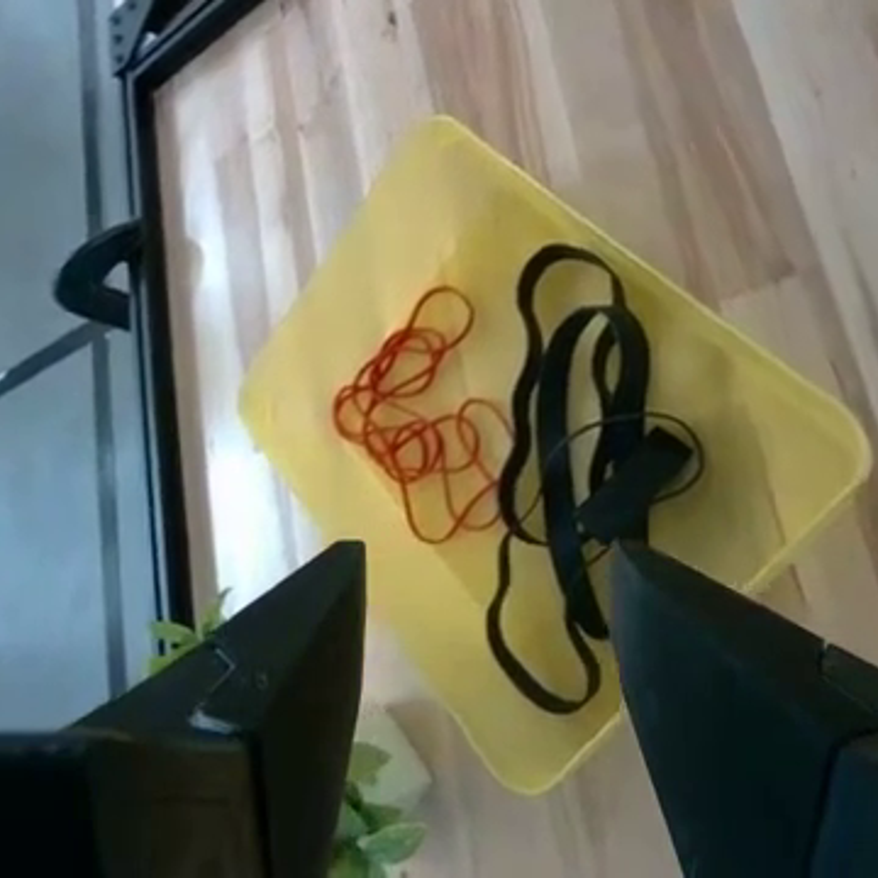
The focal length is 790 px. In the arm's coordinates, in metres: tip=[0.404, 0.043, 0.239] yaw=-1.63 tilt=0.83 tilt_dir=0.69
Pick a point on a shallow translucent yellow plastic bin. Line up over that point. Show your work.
Shallow translucent yellow plastic bin: at (454, 220)
Going straight down, the gripper lands at: (842, 608)
Error right in the picture: about -0.166 m
Error up in the picture: about 0.209 m
Picture right, in the arm's axes = (cos(yaw), sin(yaw)) = (cos(-1.63), sin(-1.63)) = (-0.059, -0.998)
Picture up, in the arm's axes = (-sin(yaw), cos(yaw)) = (0.998, -0.059)
Move = error right * picture right + error up * picture up = -0.166 * (-0.059, -0.998) + 0.209 * (0.998, -0.059) = (0.218, 0.153) m
Target = tip + move = (0.404, 0.043) + (0.218, 0.153) = (0.622, 0.196) m
Distance to move = sqrt(0.218^2 + 0.153^2) = 0.266 m
Lined up before moving (within 0.02 m)? 0.266 >= 0.02, so no
